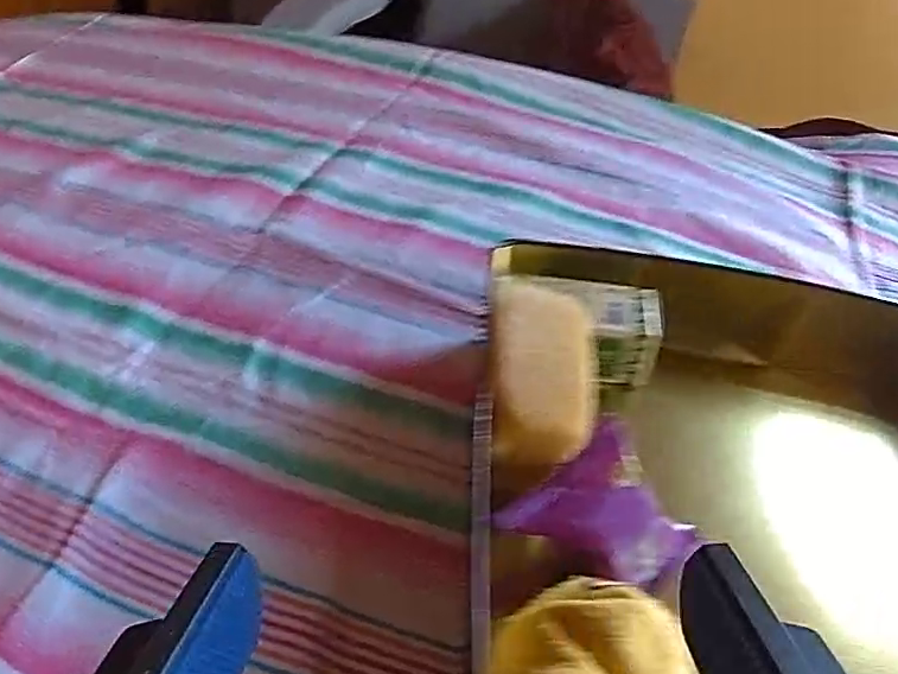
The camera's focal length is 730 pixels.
Prompt: With 12 o'clock as straight ahead, which is closer to the direction of the purple snack packet at (593, 513) for a viewer in front of the camera looking back at it: 9 o'clock or 3 o'clock?
Response: 9 o'clock

Prompt: Cropping in from just one edge, from which edge, bottom or top, would the yellow knit sock at (581, 673) survive longer than the tan sponge?
Response: top

Prompt: If the photo were rotated 90 degrees clockwise, which would be further right: the tan sponge or the purple snack packet at (593, 513)?
Response: the tan sponge

